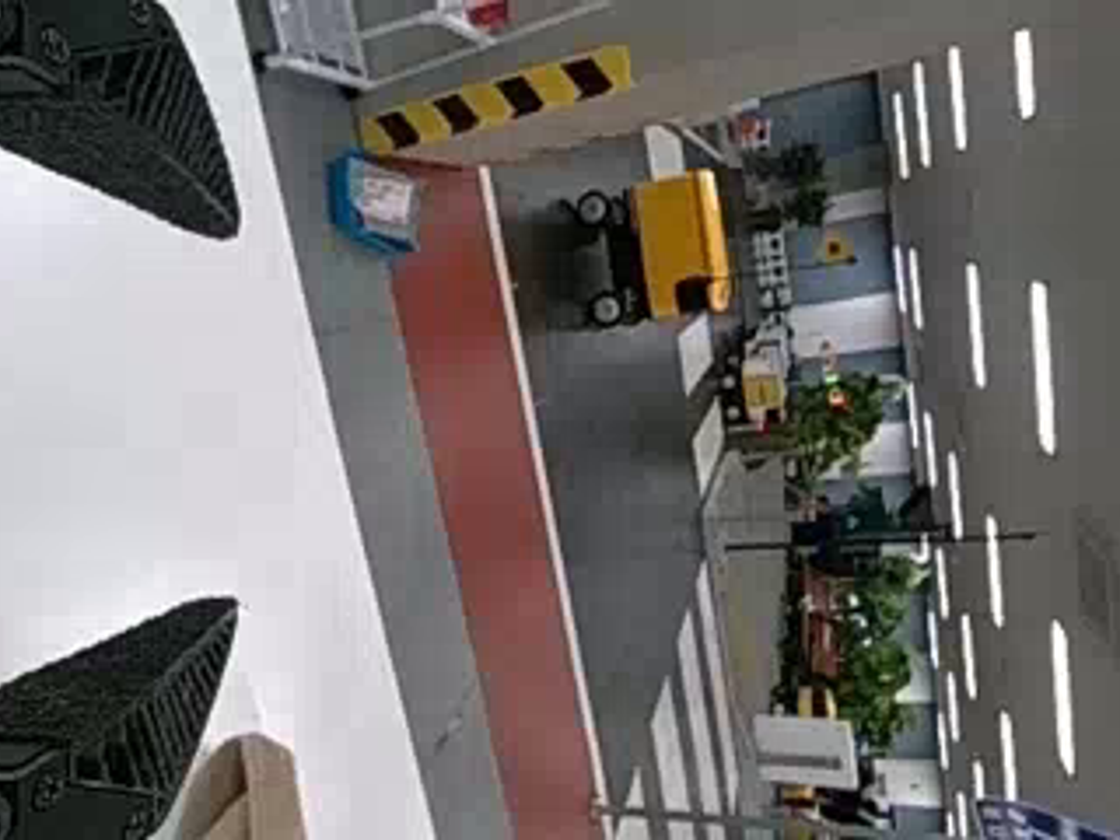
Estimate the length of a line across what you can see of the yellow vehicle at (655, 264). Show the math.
Real size ≈ 69.1 cm
Opposite edges: (644, 186), (664, 318)
Size in pixels = √((664 − 644)² + (318 − 186)²) = 134 px
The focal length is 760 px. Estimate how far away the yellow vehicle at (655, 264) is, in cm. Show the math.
Distance = focal length × real size / size in pixels = 760 × 69.1 / 134 = 391.9 cm
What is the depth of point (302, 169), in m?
1.925
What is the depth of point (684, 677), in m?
5.340
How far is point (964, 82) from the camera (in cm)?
697.0
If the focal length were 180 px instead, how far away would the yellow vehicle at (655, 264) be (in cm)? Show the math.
Distance = focal length × real size / size in pixels = 180 × 69.1 / 134 = 92.8 cm
